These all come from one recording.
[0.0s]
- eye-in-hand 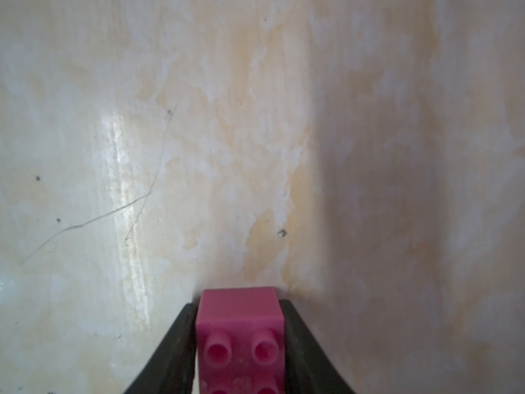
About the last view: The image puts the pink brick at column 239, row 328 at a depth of 0.08m.
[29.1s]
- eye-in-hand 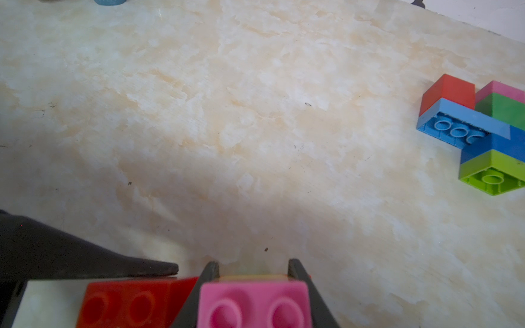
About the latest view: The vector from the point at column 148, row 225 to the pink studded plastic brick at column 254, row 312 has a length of 0.15m.
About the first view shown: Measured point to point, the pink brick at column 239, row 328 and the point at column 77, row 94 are 0.10m apart.
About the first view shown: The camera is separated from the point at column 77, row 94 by 0.08m.
